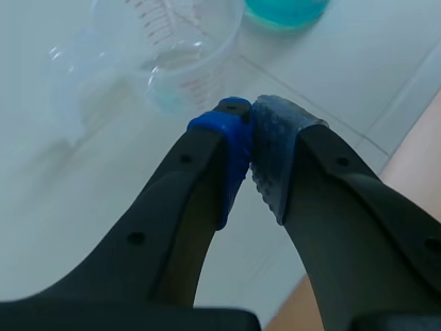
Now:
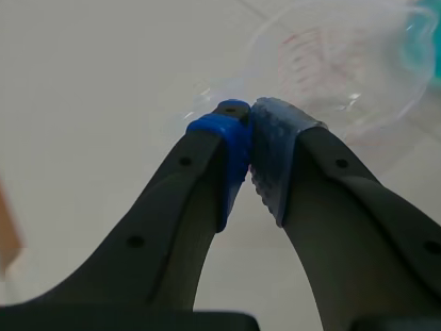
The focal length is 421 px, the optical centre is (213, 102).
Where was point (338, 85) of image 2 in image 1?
[185, 36]
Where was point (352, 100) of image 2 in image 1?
[198, 48]
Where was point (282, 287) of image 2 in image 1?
hidden
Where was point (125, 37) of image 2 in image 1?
out of view
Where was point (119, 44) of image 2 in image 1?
out of view
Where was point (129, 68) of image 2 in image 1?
out of view
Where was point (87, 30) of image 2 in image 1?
out of view
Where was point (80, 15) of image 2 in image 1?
out of view
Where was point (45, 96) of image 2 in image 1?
out of view
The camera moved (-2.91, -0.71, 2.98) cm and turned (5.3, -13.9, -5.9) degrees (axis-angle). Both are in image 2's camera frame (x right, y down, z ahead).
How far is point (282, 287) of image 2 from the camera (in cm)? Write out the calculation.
Same point in image 1: hidden, so can't triangulate
Depth by eye ~ 24.2 cm
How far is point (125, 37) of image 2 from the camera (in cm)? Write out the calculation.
Same point in image 1: out of view, so can't triangulate
Depth by eye ~ 39.8 cm
